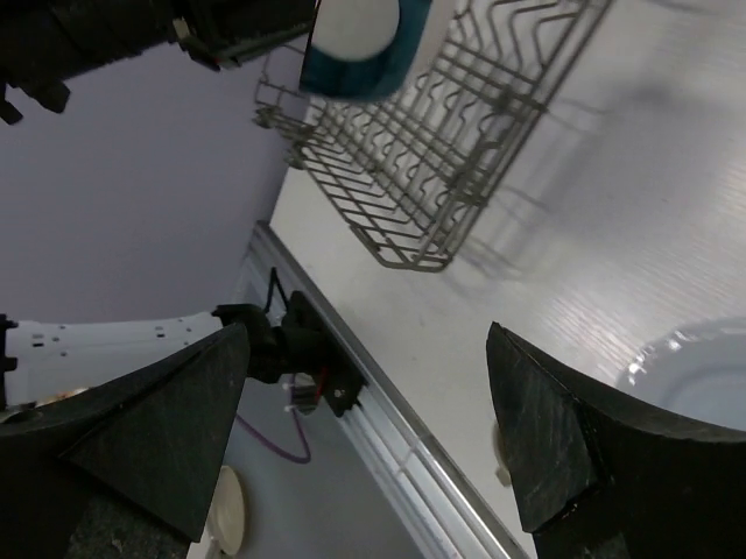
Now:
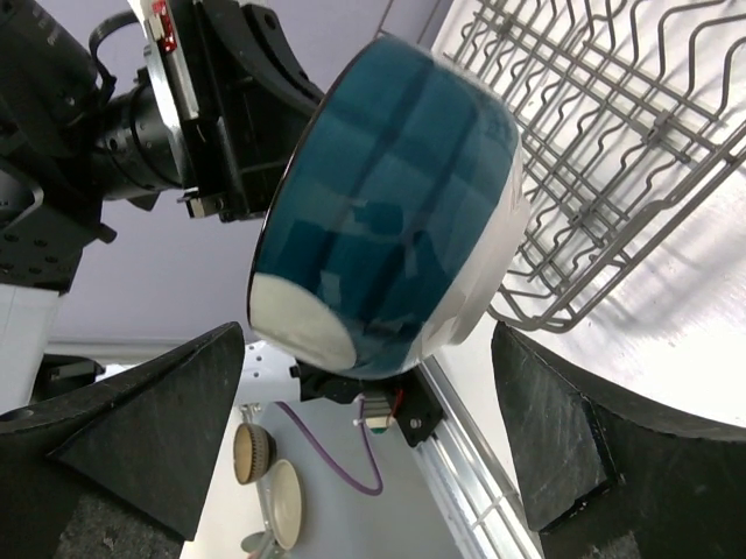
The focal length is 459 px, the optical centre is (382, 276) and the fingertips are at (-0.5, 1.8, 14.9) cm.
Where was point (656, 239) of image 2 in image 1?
[497, 178]
